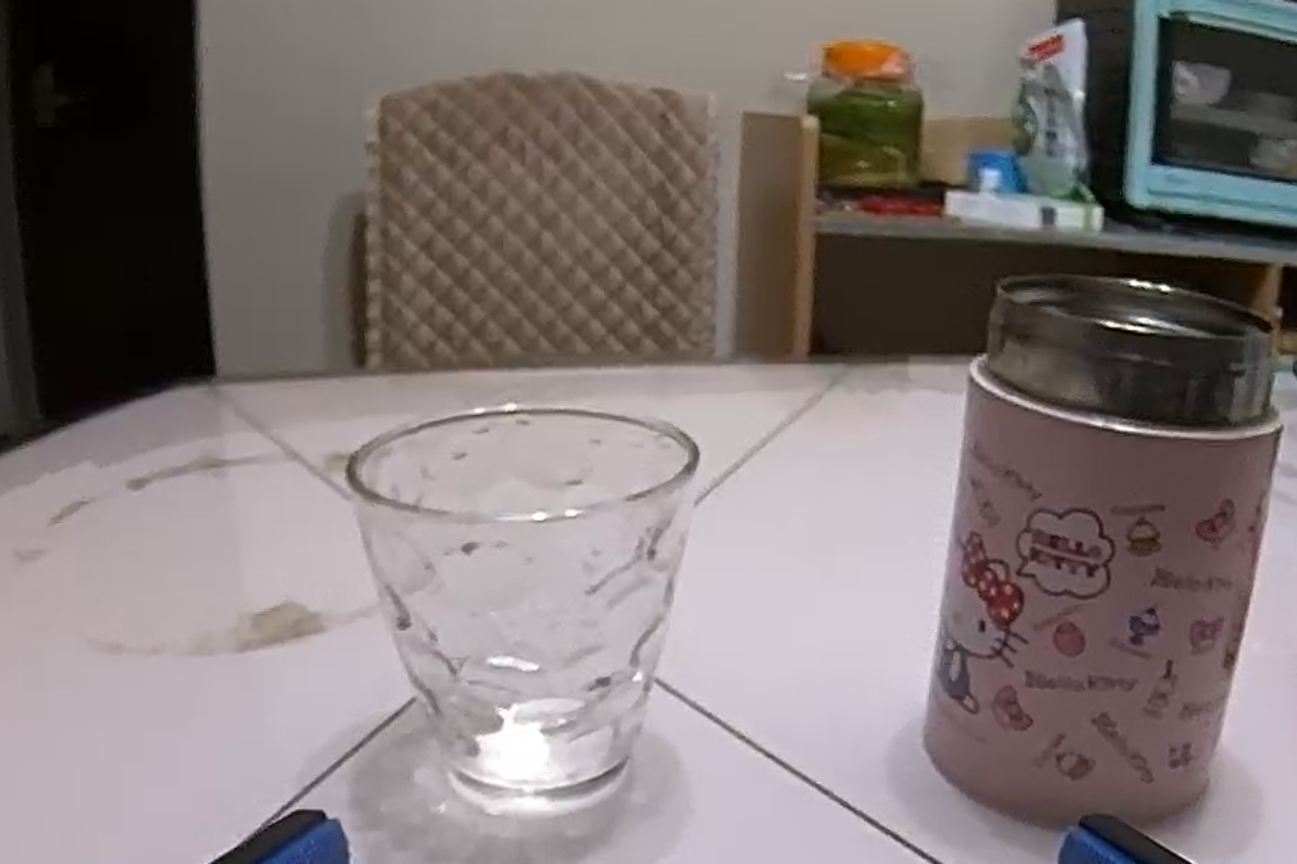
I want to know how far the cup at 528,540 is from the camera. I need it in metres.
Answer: about 0.238 metres
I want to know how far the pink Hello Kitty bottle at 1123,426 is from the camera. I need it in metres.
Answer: about 0.240 metres
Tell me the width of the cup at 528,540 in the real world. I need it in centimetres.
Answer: about 6.8 centimetres
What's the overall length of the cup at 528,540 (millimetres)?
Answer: about 108 millimetres
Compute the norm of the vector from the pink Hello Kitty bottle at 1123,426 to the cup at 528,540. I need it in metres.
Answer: about 0.134 metres
